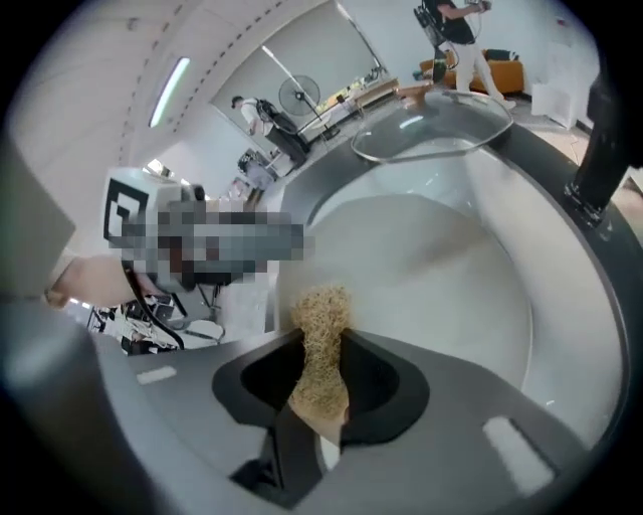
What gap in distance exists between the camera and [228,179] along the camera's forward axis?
140.96 inches

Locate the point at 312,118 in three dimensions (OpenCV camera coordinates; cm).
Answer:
(-25.1, -298.2, 266.2)

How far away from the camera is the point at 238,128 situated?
2.631 metres

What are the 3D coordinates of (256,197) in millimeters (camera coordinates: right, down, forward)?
(-1700, -1413, 3487)

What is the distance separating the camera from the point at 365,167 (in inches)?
9.96

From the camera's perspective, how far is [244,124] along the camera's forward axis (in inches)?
103.08

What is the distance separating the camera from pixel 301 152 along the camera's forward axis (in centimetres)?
273.3

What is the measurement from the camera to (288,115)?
255.8 cm

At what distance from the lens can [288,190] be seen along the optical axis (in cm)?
39.8

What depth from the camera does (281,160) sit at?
2727 millimetres

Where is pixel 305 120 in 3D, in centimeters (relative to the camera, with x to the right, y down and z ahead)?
(-41.0, -296.4, 269.8)

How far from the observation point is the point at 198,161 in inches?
116.84

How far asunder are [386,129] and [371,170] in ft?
0.434
